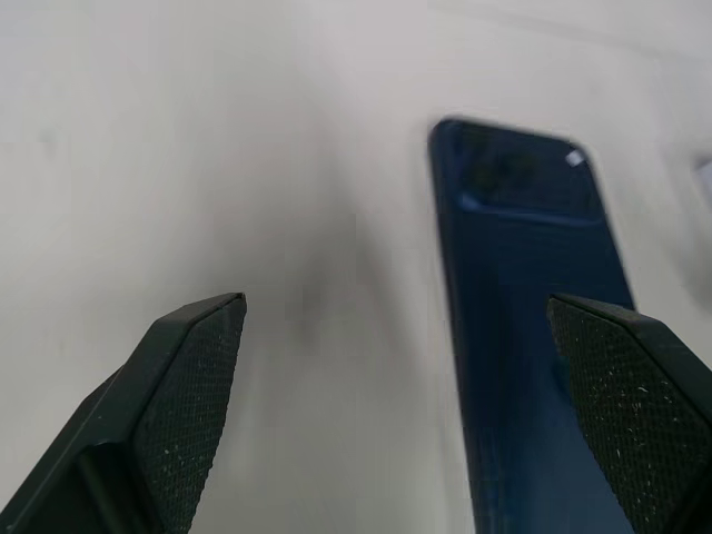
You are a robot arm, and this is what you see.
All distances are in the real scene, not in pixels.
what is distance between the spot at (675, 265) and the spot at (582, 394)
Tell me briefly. About 157 mm apart.
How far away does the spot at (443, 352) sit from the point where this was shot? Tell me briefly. That's 142 mm.
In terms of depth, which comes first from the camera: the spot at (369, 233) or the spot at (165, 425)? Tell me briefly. The spot at (165, 425), I think.
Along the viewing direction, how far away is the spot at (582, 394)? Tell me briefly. The depth is 86 mm.
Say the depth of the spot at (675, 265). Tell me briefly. About 201 mm from the camera.
